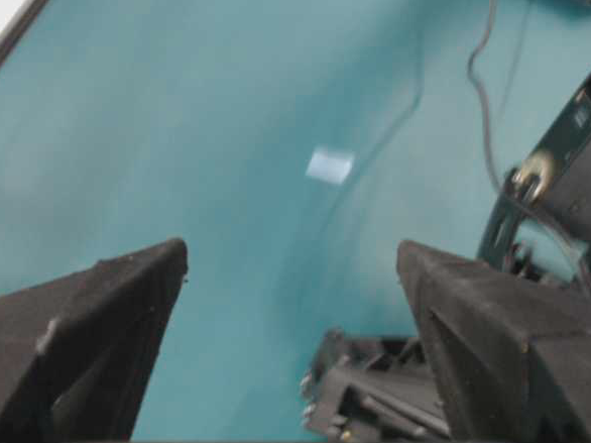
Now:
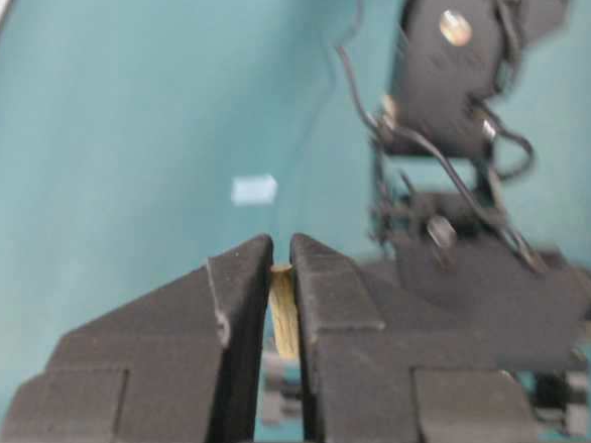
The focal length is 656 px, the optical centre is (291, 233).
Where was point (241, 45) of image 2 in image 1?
[360, 21]
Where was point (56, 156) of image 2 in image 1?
[148, 69]
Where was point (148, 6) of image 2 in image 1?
out of view
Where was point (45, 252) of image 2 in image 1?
[113, 167]
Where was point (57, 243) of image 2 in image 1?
[127, 162]
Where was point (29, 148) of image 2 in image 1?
[123, 49]
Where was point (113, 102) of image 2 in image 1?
[219, 31]
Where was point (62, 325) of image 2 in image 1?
[111, 248]
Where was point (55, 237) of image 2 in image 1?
[127, 155]
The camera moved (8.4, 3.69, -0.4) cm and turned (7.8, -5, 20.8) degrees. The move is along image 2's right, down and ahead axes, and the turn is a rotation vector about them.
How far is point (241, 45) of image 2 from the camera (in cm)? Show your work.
Same point in image 1: (360, 21)
Lens distortion: small
With the camera's turn undone = (360, 21) rotated by (-7.8, 5, -20.8) degrees = (352, 93)
Disparity in x = 352 - 241 = 111 px
Pixels from centre = 352 - 291 = 61 px
Depth = (focal length * move right - pixels from centre * move ahead) / disparity = (656 * 8.4 - 61 * (-0.4)) / 111 = (5510.4 - (-24.4)) / 111 = 5534.8 / 111 = 49.9 cm
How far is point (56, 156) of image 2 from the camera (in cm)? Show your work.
Same point in image 1: (148, 69)
Lens distortion: small
With the camera's turn undone = (148, 69) rotated by (-7.8, 5, -20.8) degrees = (177, 210)
Disparity in x = 177 - 56 = 121 px
Pixels from centre = 177 - 291 = -114 px
Depth = (focal length * move right - pixels from centre * move ahead) / disparity = (656 * 8.4 - (-114) * (-0.4)) / 121 = (5510.4 - 45.6) / 121 = 5464.8 / 121 = 45.2 cm
